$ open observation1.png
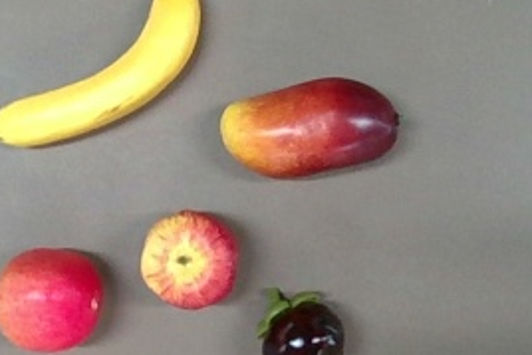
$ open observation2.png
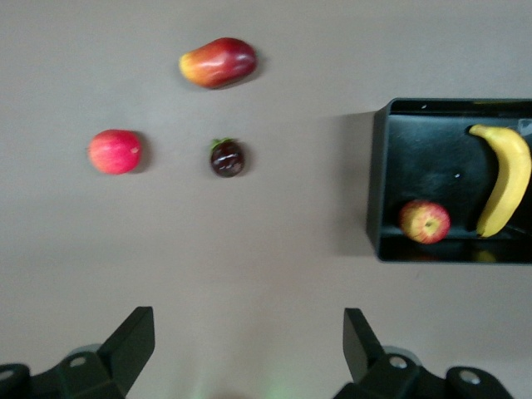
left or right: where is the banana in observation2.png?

right

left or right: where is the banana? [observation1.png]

left

